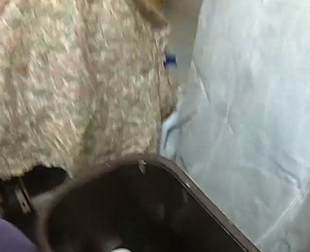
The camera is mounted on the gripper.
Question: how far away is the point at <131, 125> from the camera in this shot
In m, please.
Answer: 0.761

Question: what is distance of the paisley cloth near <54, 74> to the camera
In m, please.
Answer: 0.573

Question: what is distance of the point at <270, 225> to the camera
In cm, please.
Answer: 38.6

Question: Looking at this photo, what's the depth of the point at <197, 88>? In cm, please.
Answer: 48.7

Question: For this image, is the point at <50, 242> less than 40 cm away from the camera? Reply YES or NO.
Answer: YES

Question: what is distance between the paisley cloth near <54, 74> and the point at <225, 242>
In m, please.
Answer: 0.485

